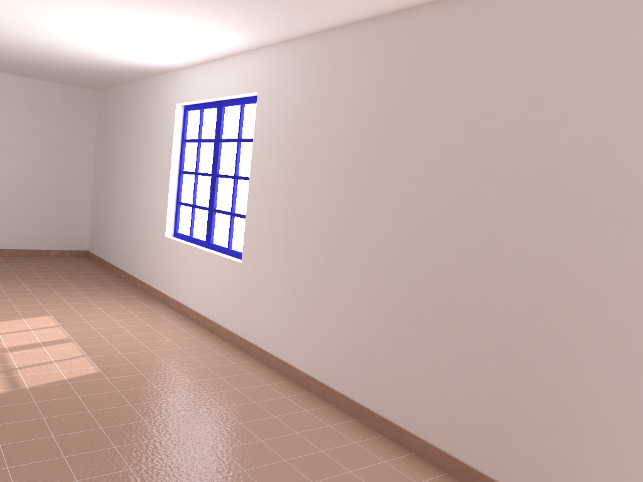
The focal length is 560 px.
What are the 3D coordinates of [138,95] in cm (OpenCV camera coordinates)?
(-227, -180, 690)

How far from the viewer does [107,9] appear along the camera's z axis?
3924mm

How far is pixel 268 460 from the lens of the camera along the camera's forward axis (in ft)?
9.30

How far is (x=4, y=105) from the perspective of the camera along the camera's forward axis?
299 inches

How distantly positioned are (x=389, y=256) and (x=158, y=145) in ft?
12.9

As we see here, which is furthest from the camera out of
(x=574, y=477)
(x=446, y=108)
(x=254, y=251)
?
(x=254, y=251)

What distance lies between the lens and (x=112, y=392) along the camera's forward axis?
11.4 feet

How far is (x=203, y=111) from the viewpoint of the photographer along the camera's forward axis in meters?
5.68

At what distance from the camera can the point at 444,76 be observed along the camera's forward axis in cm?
302

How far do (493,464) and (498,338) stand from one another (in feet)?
2.00

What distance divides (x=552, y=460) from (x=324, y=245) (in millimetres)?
1935

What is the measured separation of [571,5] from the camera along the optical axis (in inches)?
96.8

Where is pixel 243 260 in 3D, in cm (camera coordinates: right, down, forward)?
(-65, 16, 470)

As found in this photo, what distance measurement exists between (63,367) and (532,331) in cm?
305

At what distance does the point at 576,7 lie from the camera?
244 centimetres

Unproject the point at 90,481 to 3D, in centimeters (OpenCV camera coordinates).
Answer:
(-103, 107, 248)

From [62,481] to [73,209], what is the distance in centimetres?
655

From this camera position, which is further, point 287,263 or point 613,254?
point 287,263

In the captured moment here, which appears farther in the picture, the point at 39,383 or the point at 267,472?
the point at 39,383

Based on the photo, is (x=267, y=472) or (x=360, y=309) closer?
(x=267, y=472)

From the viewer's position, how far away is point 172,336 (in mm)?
4822

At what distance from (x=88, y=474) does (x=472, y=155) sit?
2396 millimetres

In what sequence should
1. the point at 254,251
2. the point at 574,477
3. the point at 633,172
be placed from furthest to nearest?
the point at 254,251
the point at 574,477
the point at 633,172
